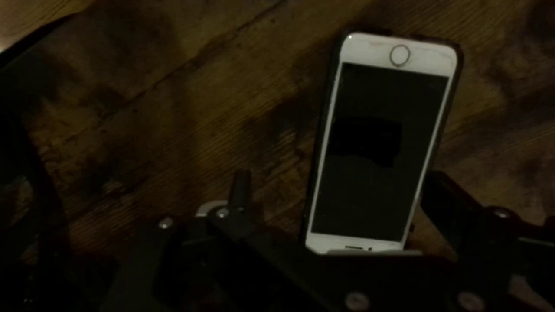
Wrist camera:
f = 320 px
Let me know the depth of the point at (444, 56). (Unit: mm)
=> around 167 mm
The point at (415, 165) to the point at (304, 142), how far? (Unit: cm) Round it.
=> around 7 cm
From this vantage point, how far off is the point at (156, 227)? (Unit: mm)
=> around 104 mm
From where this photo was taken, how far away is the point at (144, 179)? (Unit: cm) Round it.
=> around 20 cm
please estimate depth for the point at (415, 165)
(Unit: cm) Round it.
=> around 19 cm
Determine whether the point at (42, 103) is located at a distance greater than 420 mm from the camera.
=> no
